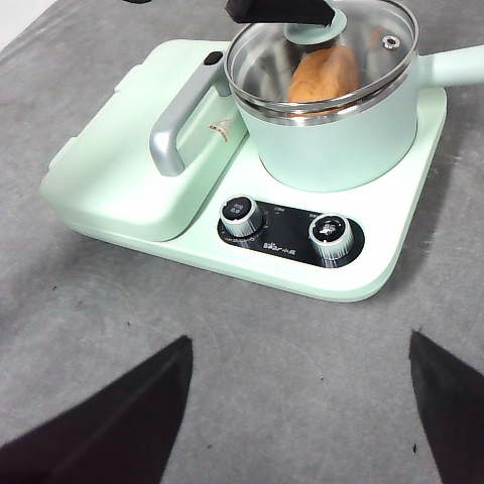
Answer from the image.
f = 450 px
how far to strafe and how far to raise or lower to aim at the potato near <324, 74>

Right by 2.0 cm; up by 6.5 cm

